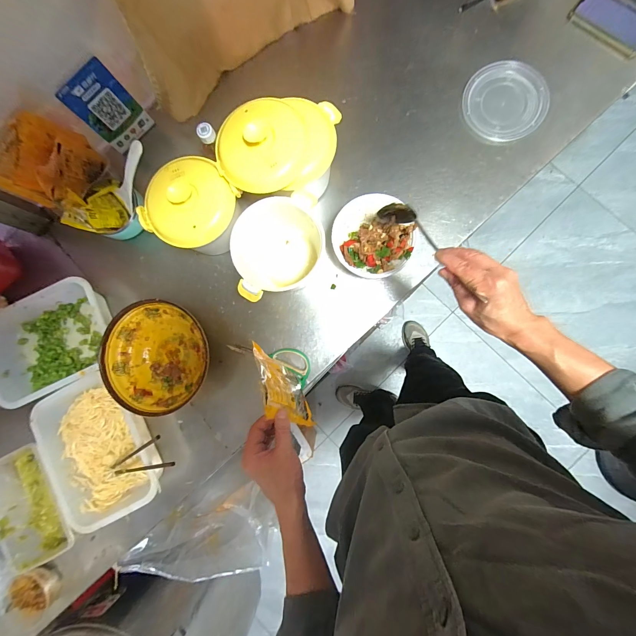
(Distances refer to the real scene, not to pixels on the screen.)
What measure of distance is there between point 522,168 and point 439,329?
840mm

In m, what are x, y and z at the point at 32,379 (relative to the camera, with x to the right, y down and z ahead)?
(-0.657, 0.141, 0.684)

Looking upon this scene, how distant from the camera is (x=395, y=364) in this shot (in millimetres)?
1352

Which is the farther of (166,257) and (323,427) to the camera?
(323,427)

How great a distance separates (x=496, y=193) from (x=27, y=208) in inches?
41.12

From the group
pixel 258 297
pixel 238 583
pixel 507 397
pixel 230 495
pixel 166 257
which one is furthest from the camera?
pixel 507 397

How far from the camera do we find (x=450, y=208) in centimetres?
63.7

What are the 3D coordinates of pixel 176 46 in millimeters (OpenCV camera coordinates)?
(-293, -562, 616)

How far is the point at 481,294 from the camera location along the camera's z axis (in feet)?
1.189

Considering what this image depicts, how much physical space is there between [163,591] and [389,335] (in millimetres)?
1141

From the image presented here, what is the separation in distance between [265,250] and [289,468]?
0.388m

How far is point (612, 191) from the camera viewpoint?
1.376 meters

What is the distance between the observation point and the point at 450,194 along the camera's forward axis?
640 mm

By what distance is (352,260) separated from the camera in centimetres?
60.2

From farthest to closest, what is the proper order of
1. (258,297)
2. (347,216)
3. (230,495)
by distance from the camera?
(230,495) > (347,216) > (258,297)

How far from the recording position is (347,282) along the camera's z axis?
64.7 cm

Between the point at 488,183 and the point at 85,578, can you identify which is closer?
the point at 488,183

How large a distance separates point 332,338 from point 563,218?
54.54 inches

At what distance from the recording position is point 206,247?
2.049 ft

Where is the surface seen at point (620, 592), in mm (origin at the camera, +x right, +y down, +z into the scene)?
(158, 143, 155)

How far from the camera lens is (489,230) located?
54.26 inches

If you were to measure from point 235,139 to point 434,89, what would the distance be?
47.3 centimetres

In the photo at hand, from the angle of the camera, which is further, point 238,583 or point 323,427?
point 323,427
